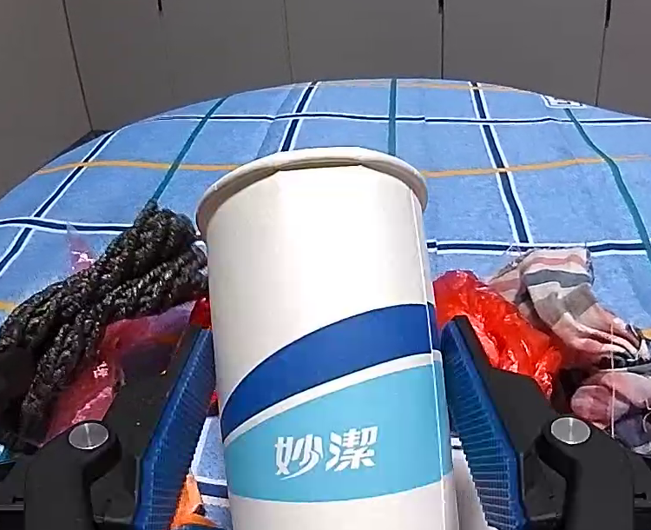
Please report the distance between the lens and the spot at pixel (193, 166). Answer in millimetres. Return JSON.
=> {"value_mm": 371}
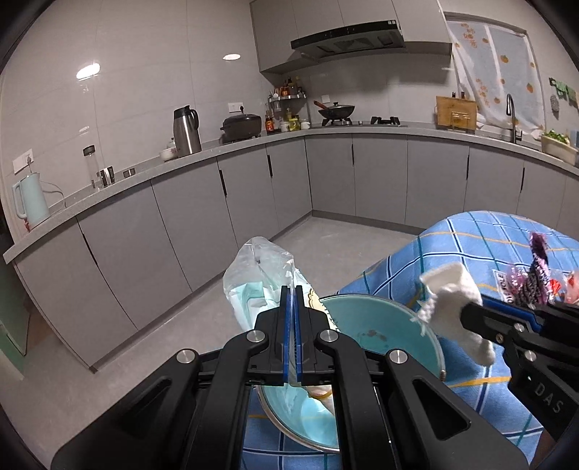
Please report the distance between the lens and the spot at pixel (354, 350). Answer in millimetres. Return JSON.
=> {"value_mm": 70}
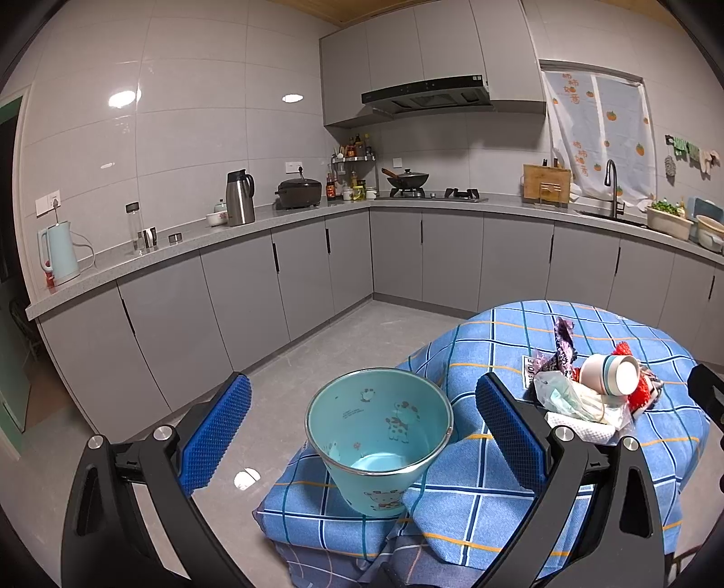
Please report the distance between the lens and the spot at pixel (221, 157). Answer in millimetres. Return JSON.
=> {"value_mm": 1471}
